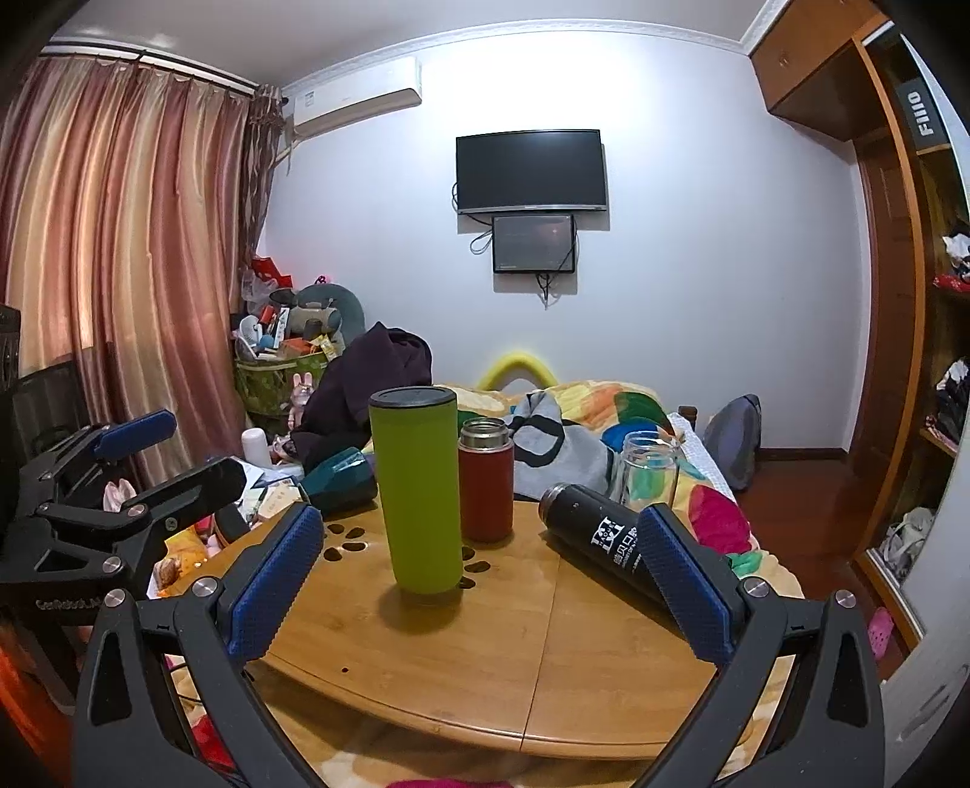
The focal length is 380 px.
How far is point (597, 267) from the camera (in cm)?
170.7
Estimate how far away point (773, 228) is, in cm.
137.0
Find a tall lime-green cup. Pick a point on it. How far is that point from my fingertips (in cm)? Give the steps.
Where the fingertips would meet: pixel (479, 506), depth ~ 12.9 cm
Tall lime-green cup: pixel (416, 419), depth ~ 24.7 cm
Ahead = object depth - fingertip depth = 24.7 - 12.9 = 11.8 cm
Right of the fingertips ~ -4.1 cm
Down from the fingertips ~ -2.5 cm
Total distance = sqrt(ahead**2 + right**2 + down**2) = sqrt(11.8**2 + (-4.1)**2 + (-2.5)**2) = 12.7 cm
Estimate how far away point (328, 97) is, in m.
1.57
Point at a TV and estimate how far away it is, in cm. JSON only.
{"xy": [510, 171], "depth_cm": 160.3}
